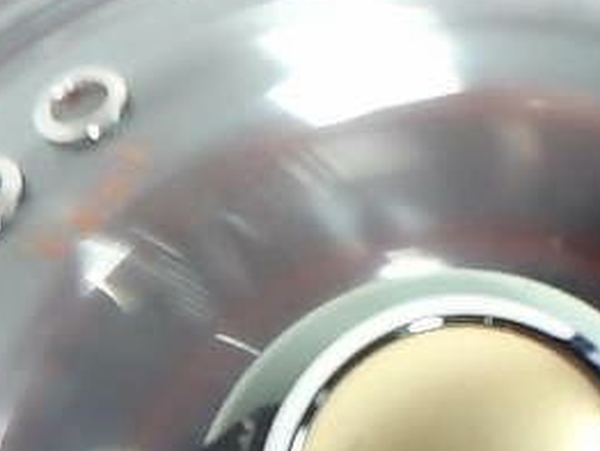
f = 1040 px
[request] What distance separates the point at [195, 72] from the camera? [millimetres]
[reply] 182
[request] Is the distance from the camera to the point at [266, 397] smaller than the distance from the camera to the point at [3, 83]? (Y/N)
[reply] Y.
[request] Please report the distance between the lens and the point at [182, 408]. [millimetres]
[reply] 173
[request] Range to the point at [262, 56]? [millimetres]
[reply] 182
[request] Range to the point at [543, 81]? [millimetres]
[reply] 175
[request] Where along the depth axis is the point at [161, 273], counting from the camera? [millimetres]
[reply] 177
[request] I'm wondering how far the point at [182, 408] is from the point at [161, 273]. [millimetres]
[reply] 22
